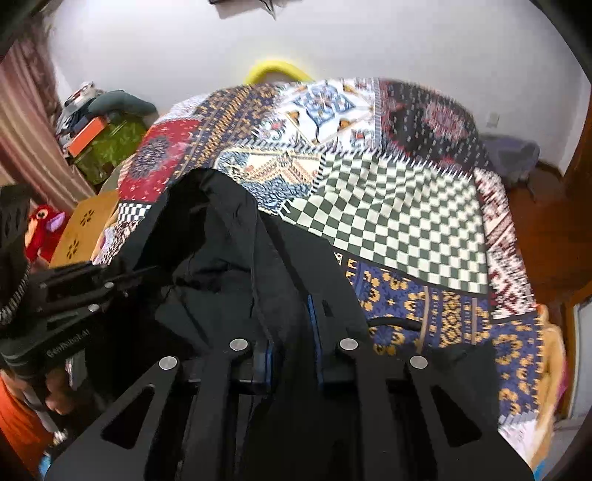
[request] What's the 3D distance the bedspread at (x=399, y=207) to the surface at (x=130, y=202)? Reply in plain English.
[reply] It comes to 18.5 inches.
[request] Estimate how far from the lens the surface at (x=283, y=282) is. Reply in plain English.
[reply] Approximately 4.7 inches.
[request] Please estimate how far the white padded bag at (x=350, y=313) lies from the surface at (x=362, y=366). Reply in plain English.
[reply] I can't spot any white padded bag.
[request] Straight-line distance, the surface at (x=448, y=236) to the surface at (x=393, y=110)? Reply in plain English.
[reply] Best guess: 9.9 inches.
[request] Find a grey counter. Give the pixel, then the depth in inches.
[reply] No grey counter in view, so I can't say.
